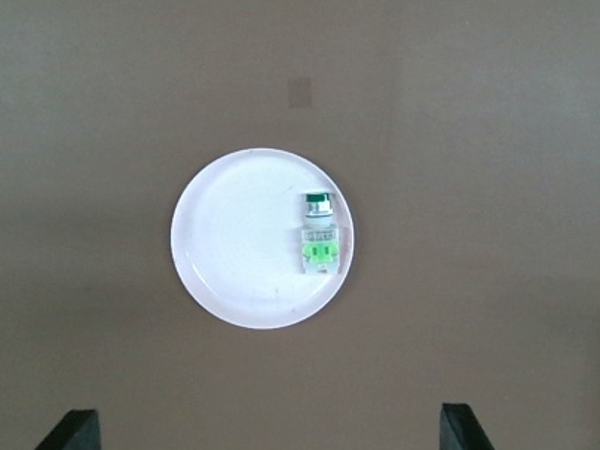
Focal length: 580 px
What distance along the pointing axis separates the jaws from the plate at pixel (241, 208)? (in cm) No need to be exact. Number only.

43

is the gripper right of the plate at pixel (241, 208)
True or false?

True.

